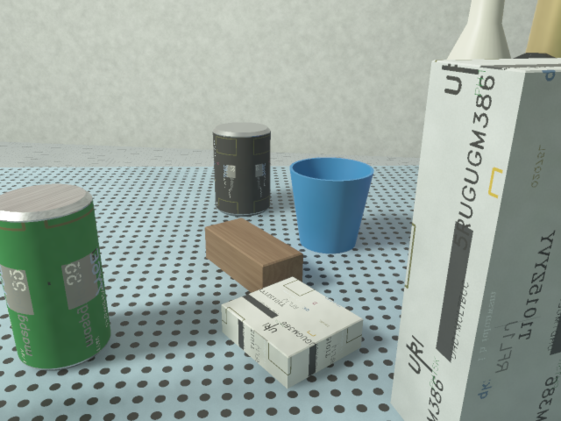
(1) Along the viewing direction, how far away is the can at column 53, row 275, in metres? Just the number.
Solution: 0.32
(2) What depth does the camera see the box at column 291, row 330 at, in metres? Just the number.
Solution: 0.35
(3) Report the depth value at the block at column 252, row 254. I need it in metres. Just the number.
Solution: 0.44
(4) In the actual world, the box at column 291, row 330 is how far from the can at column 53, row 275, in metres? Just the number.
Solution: 0.17
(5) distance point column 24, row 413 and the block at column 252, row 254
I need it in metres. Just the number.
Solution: 0.21
